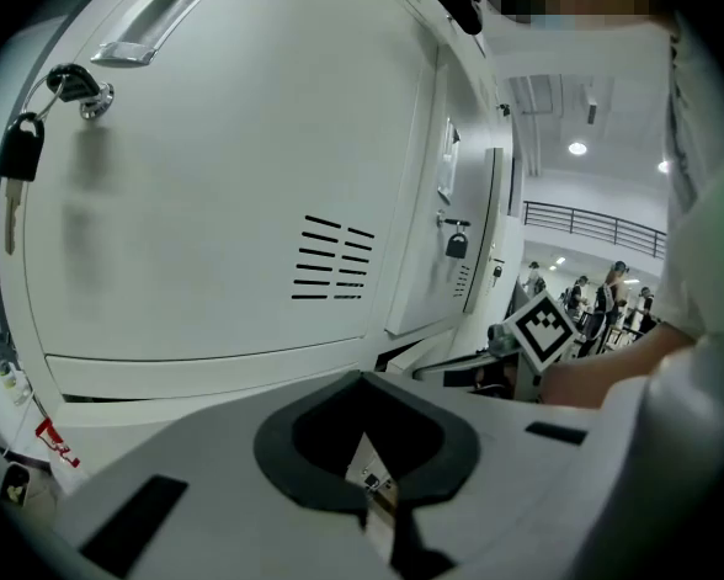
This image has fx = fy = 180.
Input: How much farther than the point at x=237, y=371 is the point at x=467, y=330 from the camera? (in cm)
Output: 39.0 cm
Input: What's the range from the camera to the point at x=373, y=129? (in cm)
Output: 12.2 cm
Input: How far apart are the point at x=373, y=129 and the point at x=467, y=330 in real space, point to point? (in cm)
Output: 54.2 cm
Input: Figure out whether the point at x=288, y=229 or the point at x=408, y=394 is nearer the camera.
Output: The point at x=408, y=394
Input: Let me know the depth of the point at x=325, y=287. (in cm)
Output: 14.0 cm
